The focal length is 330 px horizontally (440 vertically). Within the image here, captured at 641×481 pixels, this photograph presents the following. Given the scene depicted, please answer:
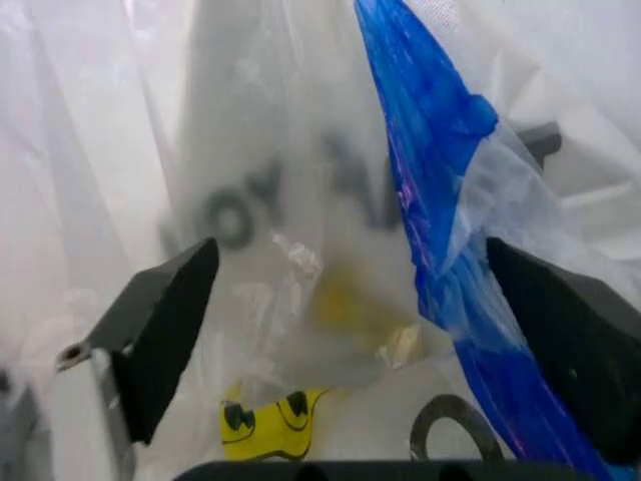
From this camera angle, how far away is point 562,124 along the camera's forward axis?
0.488 ft

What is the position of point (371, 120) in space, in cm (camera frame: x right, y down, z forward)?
(2.7, -4.8, 16.7)

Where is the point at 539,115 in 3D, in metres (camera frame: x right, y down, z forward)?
(0.104, -0.046, 0.151)

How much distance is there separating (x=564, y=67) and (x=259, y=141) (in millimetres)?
148

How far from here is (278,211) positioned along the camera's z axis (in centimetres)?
18.8

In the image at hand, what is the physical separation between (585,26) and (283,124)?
0.140m

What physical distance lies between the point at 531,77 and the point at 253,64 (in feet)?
0.438

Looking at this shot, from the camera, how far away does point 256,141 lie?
17.7 centimetres

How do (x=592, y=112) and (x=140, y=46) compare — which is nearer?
(x=592, y=112)

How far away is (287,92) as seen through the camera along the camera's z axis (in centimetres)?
16.8

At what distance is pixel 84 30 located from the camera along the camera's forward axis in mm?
211

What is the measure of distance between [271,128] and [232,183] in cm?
3.4

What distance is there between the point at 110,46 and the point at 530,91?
0.245 m

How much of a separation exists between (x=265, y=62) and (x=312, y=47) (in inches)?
1.00

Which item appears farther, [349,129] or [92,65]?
[92,65]

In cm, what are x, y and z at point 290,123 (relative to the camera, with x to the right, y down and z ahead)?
(-1.4, -4.9, 17.3)

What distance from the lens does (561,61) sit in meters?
0.146

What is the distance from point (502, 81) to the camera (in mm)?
149

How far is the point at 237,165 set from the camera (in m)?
0.182

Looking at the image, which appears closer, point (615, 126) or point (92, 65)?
point (615, 126)

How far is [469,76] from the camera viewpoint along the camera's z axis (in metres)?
0.149
